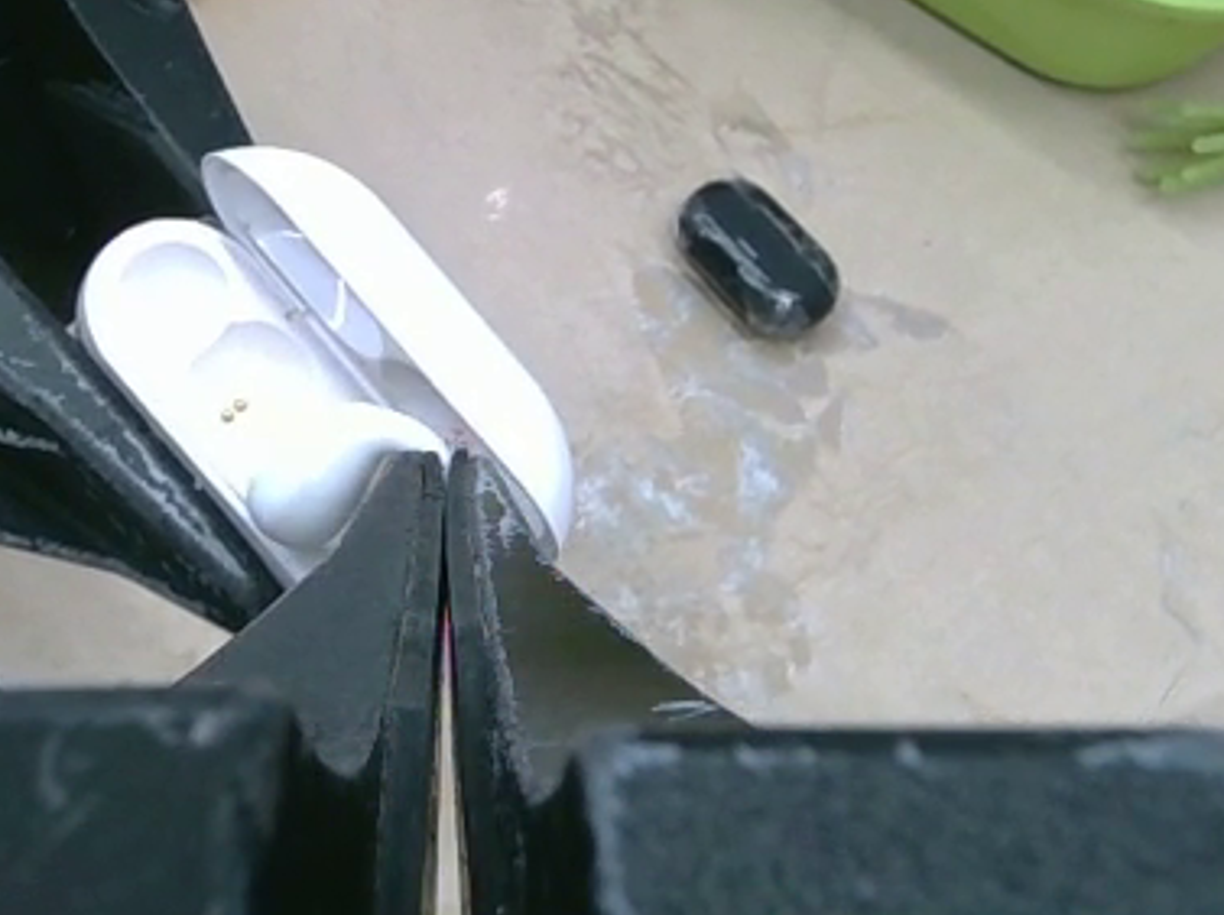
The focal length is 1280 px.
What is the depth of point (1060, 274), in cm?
48.0
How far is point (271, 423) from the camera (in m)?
0.160
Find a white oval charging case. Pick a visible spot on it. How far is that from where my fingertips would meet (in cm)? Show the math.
Where the fingertips would meet: at (445, 481), depth ≈ 14.9 cm
White oval charging case: at (284, 316), depth ≈ 16.5 cm
Forward = object depth - fingertip depth = 16.5 - 14.9 = 1.6 cm
Right of the fingertips ≈ -2.1 cm
Down from the fingertips ≈ -1.9 cm
Straight-line distance = √(forward² + right² + down²) = √(1.6² + (-2.1)² + (-1.9)²) = 3.3 cm
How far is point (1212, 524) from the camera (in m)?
0.432
